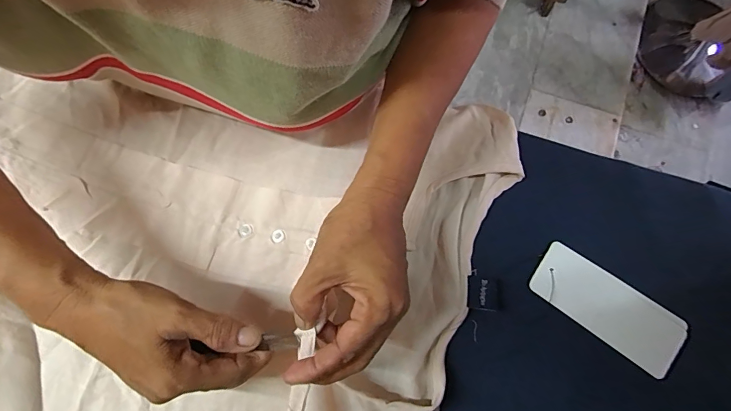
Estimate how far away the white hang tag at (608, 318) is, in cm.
31.0
